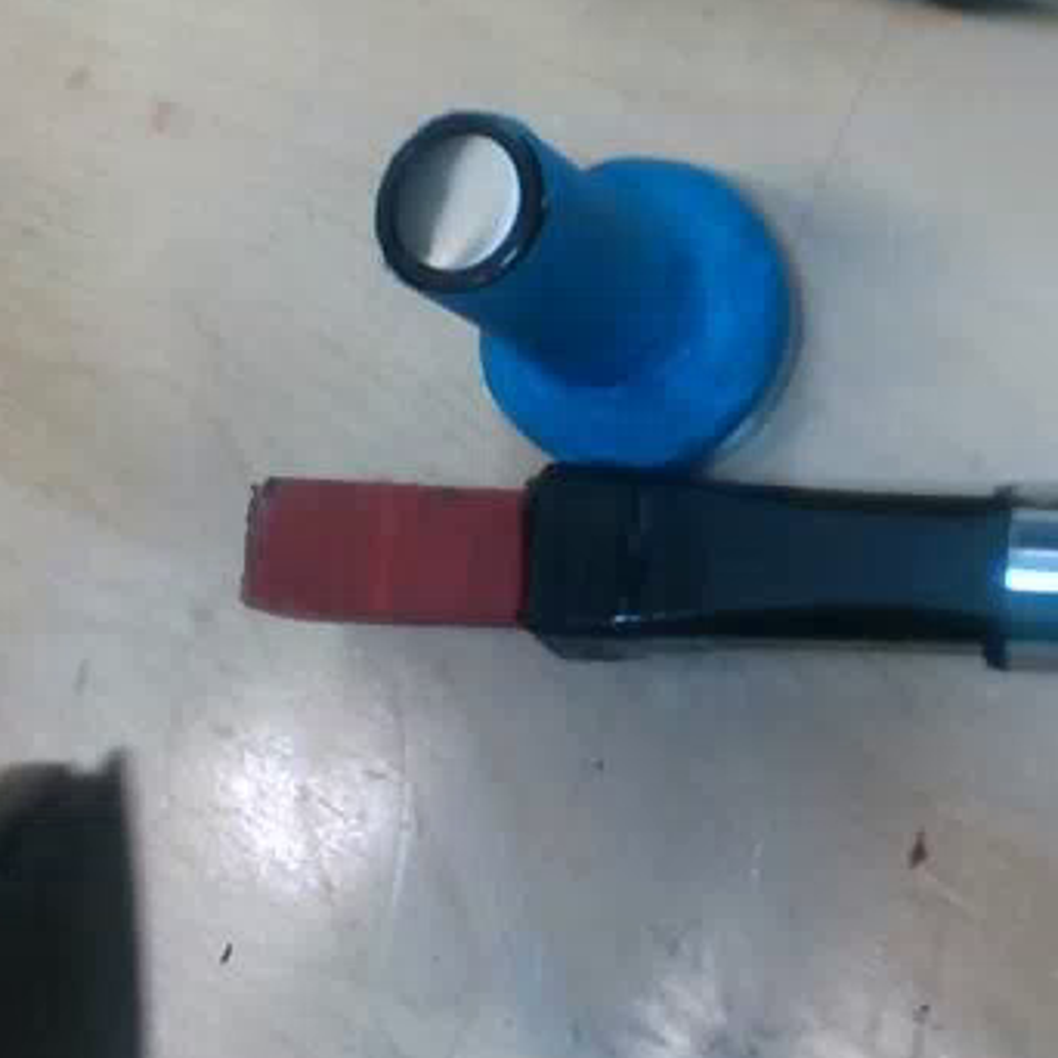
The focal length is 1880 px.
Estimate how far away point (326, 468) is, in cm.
31.7
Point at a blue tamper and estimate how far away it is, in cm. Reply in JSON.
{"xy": [620, 286], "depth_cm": 25.8}
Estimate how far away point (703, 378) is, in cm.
27.8
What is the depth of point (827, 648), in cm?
28.0
